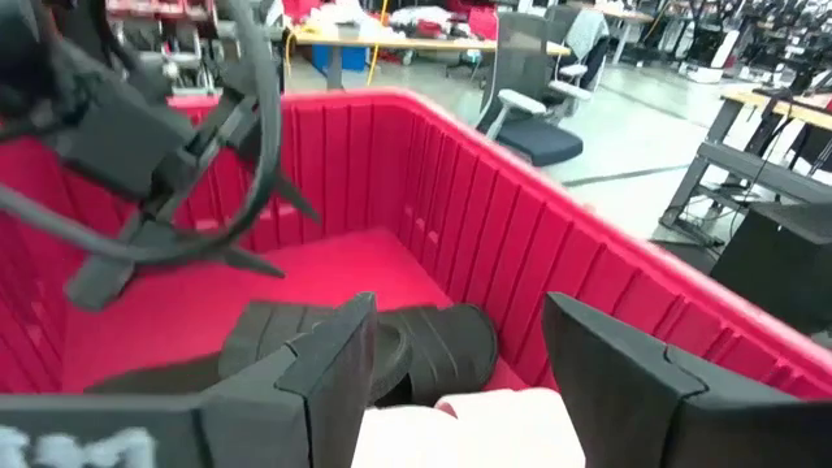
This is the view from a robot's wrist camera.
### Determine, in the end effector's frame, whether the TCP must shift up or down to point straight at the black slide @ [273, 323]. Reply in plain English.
In the gripper's frame, the vertical direction toward the black slide @ [273, 323] is down.

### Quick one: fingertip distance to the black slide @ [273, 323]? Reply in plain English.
The gap between the jaw tips and the black slide @ [273, 323] is about 26.5 centimeters.

